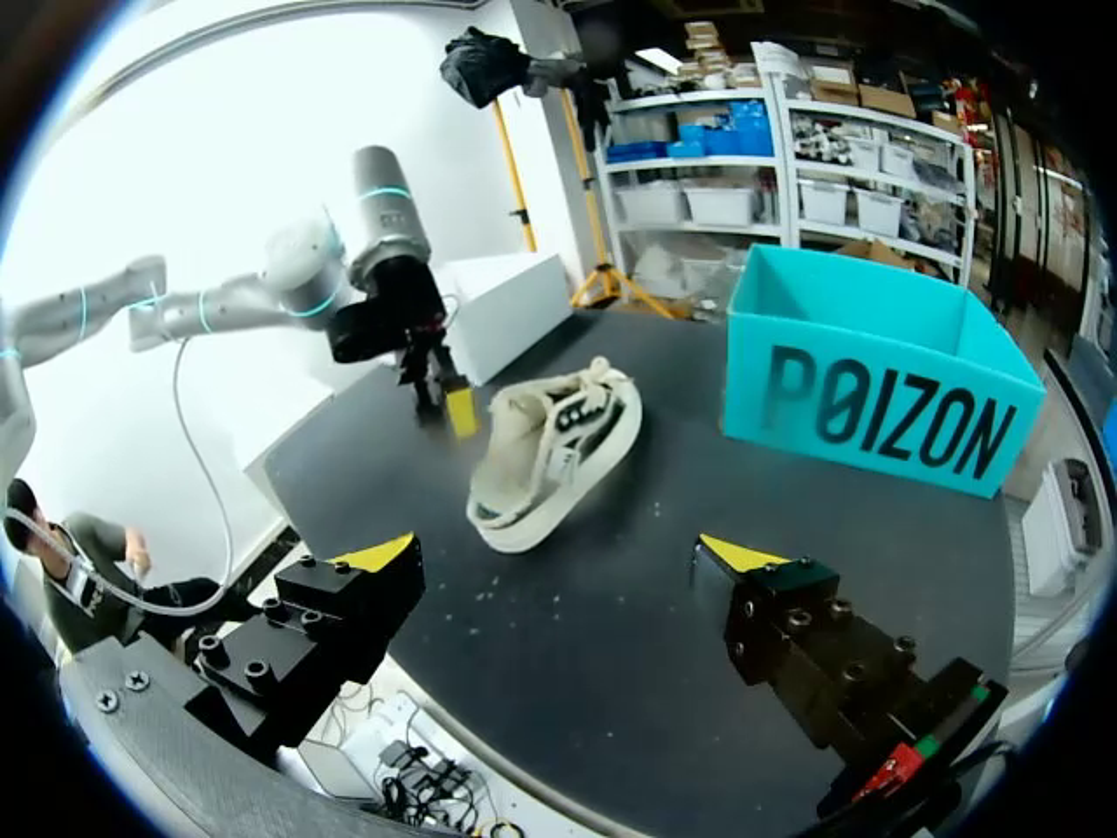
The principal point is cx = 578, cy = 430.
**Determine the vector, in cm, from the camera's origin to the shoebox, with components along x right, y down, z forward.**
(29.4, -2.0, 25.8)

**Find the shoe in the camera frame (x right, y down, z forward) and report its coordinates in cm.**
(-0.7, 3.6, 35.2)

